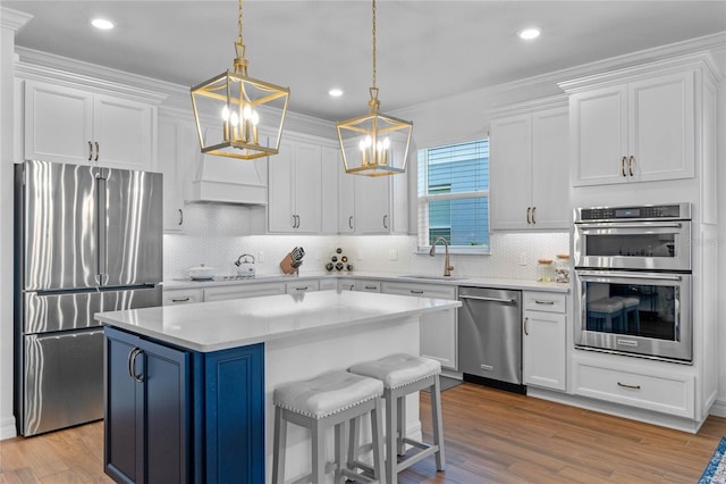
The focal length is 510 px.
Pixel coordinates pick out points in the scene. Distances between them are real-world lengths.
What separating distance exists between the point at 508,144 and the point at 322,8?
2180 mm

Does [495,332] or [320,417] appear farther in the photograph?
[495,332]

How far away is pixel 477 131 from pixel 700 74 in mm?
2078

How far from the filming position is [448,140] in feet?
17.8

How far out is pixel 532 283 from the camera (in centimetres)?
450

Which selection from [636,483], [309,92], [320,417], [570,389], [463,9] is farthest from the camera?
[309,92]

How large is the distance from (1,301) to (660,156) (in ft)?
15.3

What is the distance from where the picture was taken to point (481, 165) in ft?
17.2

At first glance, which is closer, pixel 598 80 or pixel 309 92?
pixel 598 80

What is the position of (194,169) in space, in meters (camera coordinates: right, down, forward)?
(-1.62, -0.69, 4.89)

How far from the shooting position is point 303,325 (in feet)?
7.52

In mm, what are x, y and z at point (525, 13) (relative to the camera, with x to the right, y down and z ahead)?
(1105, -1551, 3441)

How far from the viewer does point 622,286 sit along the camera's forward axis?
372 cm

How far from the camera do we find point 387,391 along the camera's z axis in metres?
2.56

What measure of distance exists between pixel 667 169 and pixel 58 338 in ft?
14.6

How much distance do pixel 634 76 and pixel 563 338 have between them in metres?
2.04

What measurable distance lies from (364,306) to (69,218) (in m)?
2.26

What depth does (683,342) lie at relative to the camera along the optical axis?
3475 mm

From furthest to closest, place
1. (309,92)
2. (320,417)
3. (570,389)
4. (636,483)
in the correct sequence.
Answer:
(309,92) > (570,389) > (636,483) > (320,417)

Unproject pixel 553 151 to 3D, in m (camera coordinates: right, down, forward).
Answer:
(1.65, -0.78, 4.40)

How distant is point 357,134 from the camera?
256 inches

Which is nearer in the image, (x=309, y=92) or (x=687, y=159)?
(x=687, y=159)

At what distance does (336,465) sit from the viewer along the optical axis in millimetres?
2549
